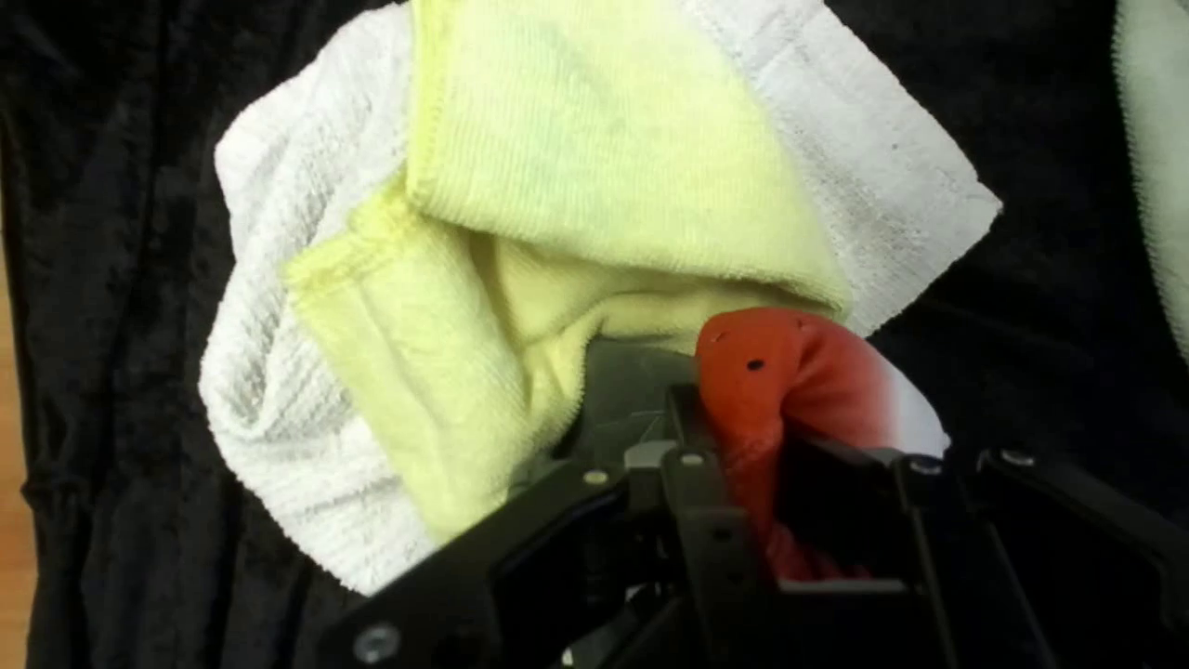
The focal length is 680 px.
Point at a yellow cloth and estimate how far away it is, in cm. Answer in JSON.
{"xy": [592, 212], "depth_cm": 18.0}
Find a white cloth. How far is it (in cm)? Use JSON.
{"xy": [311, 147], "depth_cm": 23.7}
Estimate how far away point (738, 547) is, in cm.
9.5
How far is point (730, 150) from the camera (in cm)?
20.3
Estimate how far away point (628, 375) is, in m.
0.20
